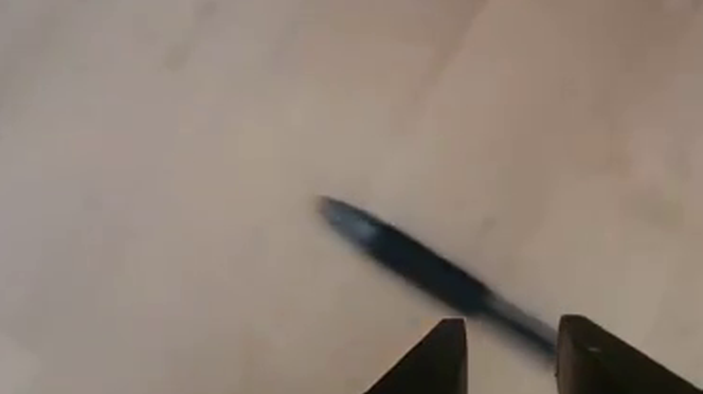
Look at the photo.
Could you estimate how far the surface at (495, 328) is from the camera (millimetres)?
173 millimetres
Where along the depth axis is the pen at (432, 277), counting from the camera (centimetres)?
17 centimetres
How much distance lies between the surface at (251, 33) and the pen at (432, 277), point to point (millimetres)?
89 millimetres
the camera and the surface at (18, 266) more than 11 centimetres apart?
Yes
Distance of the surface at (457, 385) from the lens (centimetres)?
7 centimetres
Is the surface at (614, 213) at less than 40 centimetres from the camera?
Yes
